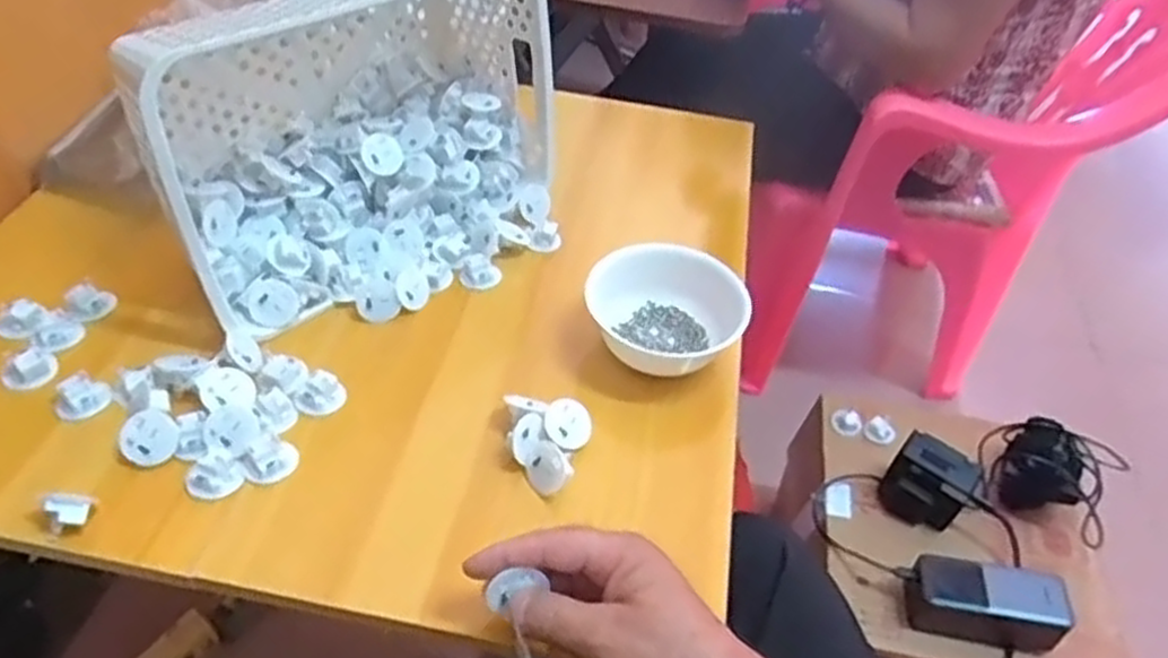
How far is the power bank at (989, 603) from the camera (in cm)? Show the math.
Edge pixels: (904, 586), (1075, 620)
Actual span ~ 16.0 cm
Span in the image = sqrt((1075 - 904)**2 + (620 - 586)**2) = 174 px
Focal length ~ 830 px
Depth = focal length * actual span / span in the image = 830 * 16.0 / 174 = 76.3 cm
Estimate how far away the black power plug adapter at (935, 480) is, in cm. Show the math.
Edge pixels: (892, 460), (971, 505)
Actual span ~ 9.2 cm
Span in the image = sqrt((971 - 892)**2 + (505 - 460)**2) = 91 px
Depth = focal length * actual span / span in the image = 830 * 9.2 / 91 = 83.9 cm
